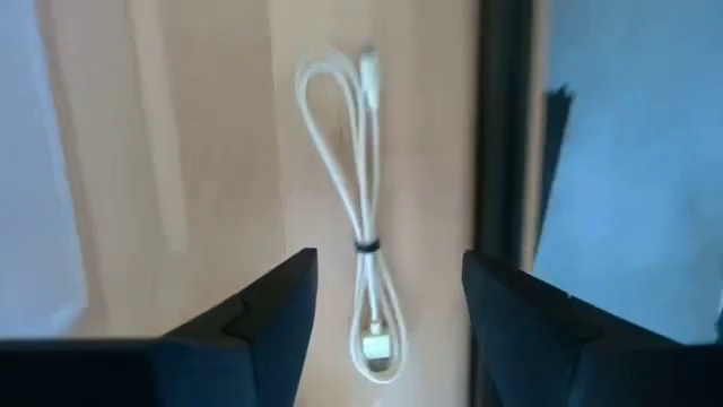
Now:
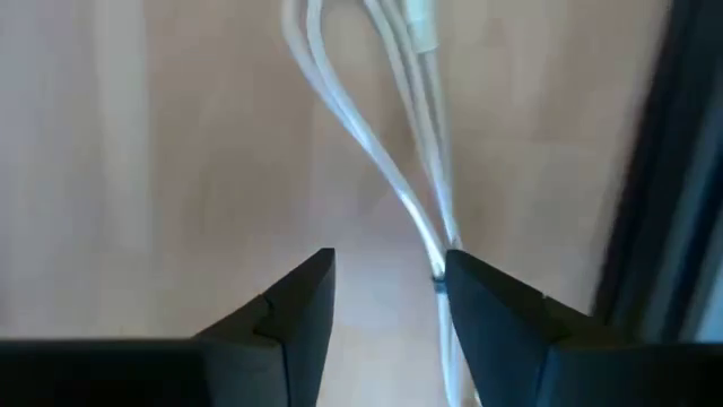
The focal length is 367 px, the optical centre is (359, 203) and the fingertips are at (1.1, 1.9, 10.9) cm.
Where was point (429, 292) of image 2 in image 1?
[351, 252]
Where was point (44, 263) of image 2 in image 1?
[125, 262]
